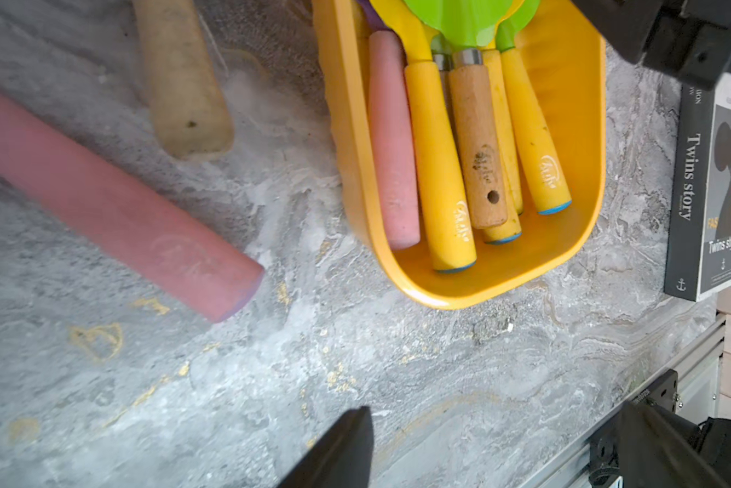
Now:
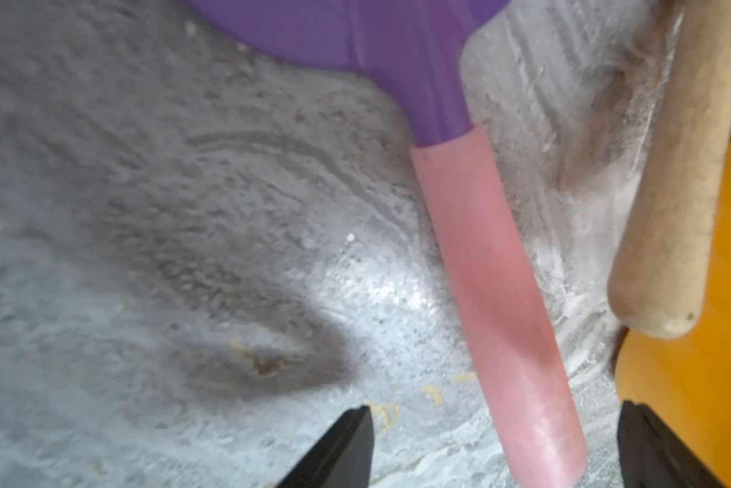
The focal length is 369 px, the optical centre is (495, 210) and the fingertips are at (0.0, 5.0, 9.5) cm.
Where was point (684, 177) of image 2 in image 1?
[146, 40]
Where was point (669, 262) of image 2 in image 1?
[159, 98]
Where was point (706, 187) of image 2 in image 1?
[163, 37]
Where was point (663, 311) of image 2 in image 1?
[165, 128]
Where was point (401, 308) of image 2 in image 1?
[45, 242]
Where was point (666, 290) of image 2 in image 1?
[162, 115]
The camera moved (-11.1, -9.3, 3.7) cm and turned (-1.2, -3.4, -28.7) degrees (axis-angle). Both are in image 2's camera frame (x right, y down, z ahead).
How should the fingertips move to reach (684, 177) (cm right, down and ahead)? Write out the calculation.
Same point in image 1: (146, 40)
Lens distortion: small
Without the rotation = (146, 40) rotated by (1.2, 3.4, 28.7) degrees = (300, -99)
Shift in x = 300 - 684 = -384 px
Pixels from centre = 300 - 495 = -195 px
Depth = (focal length · move right - pixels from centre · move ahead) / shift = (369 · (-11.1) - (-195) · 3.7) / (-384) = (-4095.9 - (-721.5)) / (-384) = -3374.4 / (-384) = 8.8 cm
Right of the camera = (x - centre x) · depth / focal length = (684 - 495) · 8.8 / 369 = 4.5 cm
Down from the camera = (y - centre y) · depth / focal length = (177 - 210) · 8.8 / 369 = -0.8 cm
Offset = (right, down, depth) - fingertips = (4.5, -0.8, 8.8) - (0.0, 5.0, 9.5) = (4.5, -5.8, -0.7) cm
Between the fingers? no
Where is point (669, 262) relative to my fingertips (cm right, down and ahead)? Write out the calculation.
Same point in image 1: (159, 98)
Lens distortion: small
Without the rotation = (159, 98) rotated by (1.2, 3.4, 28.7) degrees = (285, -43)
Shift in x = 285 - 669 = -384 px
Pixels from centre = 285 - 495 = -210 px
Depth = (focal length · move right - pixels from centre · move ahead) / shift = (369 · (-11.1) - (-210) · 3.7) / (-384) = (-4095.9 - (-777)) / (-384) = -3318.9 / (-384) = 8.6 cm
Right of the camera = (x - centre x) · depth / focal length = (669 - 495) · 8.6 / 369 = 4.1 cm
Down from the camera = (y - centre y) · depth / focal length = (262 - 210) · 8.6 / 369 = 1.2 cm
Offset = (right, down, depth) - fingertips = (4.1, 1.2, 8.6) - (0.0, 5.0, 9.5) = (4.1, -3.8, -0.9) cm
Between the fingers? no
